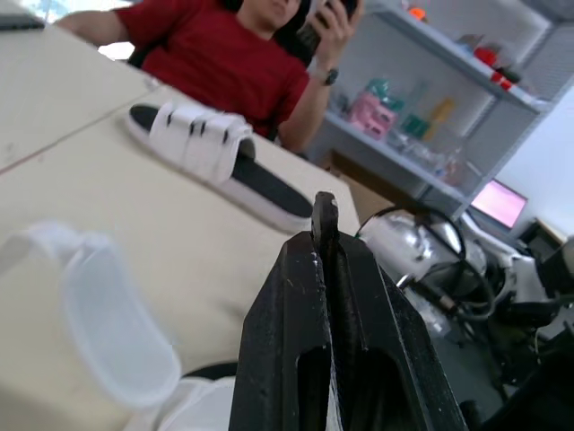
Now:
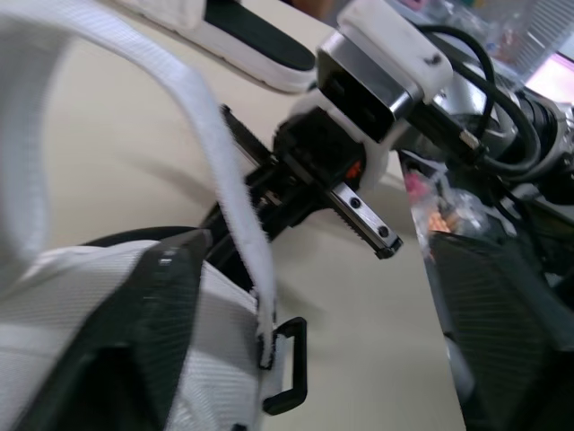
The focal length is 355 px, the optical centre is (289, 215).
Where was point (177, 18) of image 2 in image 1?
[209, 175]
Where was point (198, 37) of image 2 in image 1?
[224, 189]
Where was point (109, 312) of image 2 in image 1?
on the gripper
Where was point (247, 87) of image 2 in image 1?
[261, 230]
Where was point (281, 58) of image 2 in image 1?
[287, 208]
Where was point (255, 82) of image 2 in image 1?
[266, 225]
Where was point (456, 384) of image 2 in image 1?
out of view
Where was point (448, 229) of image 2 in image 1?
hidden
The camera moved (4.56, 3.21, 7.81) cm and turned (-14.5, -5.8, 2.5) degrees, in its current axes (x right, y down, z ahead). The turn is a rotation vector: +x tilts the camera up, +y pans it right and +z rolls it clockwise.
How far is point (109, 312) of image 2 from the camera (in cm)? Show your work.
Same point in image 1: it moves with the camera, so can't triangulate
Depth by eye ≈ 6.3 cm
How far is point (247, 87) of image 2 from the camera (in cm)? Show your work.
Same point in image 1: (261, 230)
Lens distortion: small
With the camera's turn undone = (261, 230) rotated by (14.5, 5.8, -2.5) degrees = (296, 140)
Shift in y = 140 - 87 = 53 px
Pixels from centre = 140 - 215 = -75 px
Depth = (focal length * move down - pixels from centre * move ahead) / shift = (355 * 3.21 - (-75) * 7.81) / 53 = (1139.55 - (-585.75)) / 53 = 1725.3 / 53 = 32.6 cm
